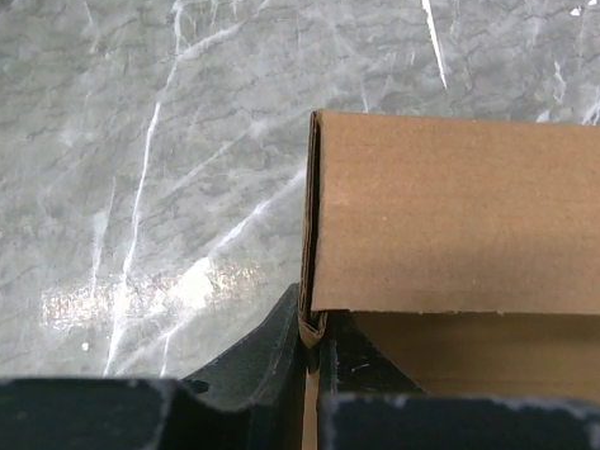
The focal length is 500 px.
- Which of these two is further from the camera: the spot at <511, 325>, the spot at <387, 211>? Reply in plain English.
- I'd go with the spot at <511, 325>.
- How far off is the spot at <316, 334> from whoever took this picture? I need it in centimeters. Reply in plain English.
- 10.3 cm from the camera.
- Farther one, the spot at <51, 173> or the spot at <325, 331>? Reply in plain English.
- That would be the spot at <51, 173>.
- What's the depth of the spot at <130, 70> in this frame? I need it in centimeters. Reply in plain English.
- Roughly 21.1 cm from the viewpoint.
